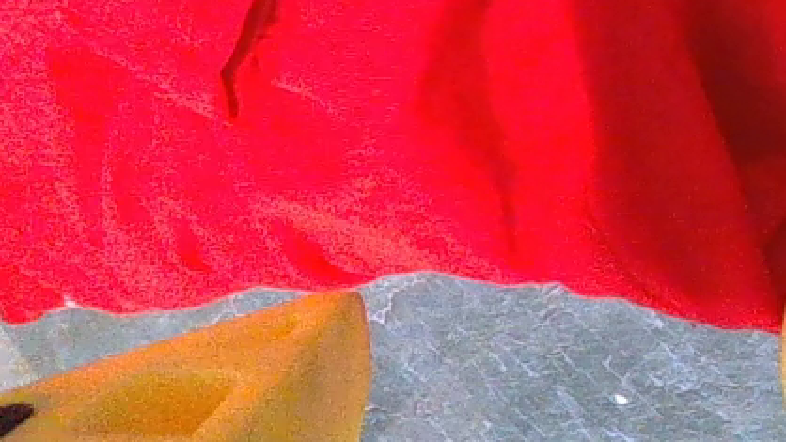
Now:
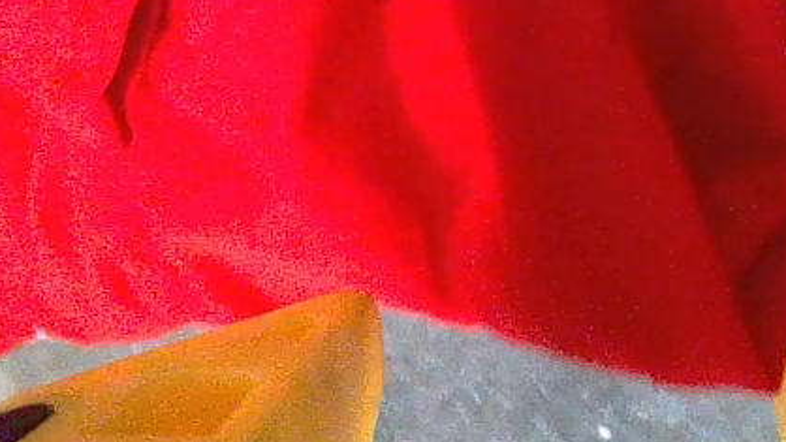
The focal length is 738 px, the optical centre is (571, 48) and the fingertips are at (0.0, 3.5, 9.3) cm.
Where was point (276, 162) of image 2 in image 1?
[380, 139]
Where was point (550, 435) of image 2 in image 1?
[569, 402]
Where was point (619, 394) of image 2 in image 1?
[638, 361]
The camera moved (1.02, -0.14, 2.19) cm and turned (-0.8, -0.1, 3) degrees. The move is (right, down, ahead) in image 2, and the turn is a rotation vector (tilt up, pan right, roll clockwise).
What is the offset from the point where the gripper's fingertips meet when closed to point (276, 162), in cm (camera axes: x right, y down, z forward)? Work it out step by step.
In image 1: (380, 139)
Lens distortion: small
Without the rotation = (380, 139) rotated by (0.8, 0.1, -3) degrees = (386, 138)
Parallax in x = 386 - 276 = 110 px
Pixels from centre = 386 - 571 = -185 px
Depth = (focal length * move right - pixels from centre * move ahead) / parallax = (738 * 1.02 - (-185) * 2.19) / 110 = (752.76 - (-405.15)) / 110 = 1157.91 / 110 = 10.5 cm
Right of the camera = (x - centre x) * depth / focal length = (276 - 571) * 10.5 / 738 = -4.2 cm
Down from the camera = (y - centre y) * depth / focal length = (162 - 48) * 10.5 / 738 = 1.6 cm
Offset = (right, down, depth) - fingertips = (-4.2, 1.6, 10.5) - (0.0, 3.5, 9.3) = (-4.2, -1.9, 1.2) cm
Between the fingers? no
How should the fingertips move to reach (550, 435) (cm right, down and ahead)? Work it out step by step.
In image 1: (569, 402)
Lens distortion: small
Without the rotation = (569, 402) rotated by (0.8, 0.1, -3) degrees = (588, 389)
Parallax in y = 389 - 435 = -46 px
Pixels from centre = 389 - 48 = 341 px
Depth = (focal length * move down - pixels from centre * move ahead) / parallax = (738 * (-0.14) - 341 * 2.19) / (-46) = (-103.32 - 746.79) / (-46) = -850.11 / (-46) = 18.5 cm
Right of the camera = (x - centre x) * depth / focal length = (550 - 571) * 18.5 / 738 = -0.5 cm
Down from the camera = (y - centre y) * depth / focal length = (435 - 48) * 18.5 / 738 = 9.7 cm
Offset = (right, down, depth) - fingertips = (-0.5, 9.7, 18.5) - (0.0, 3.5, 9.3) = (-0.5, 6.2, 9.2) cm
Between the fingers? no
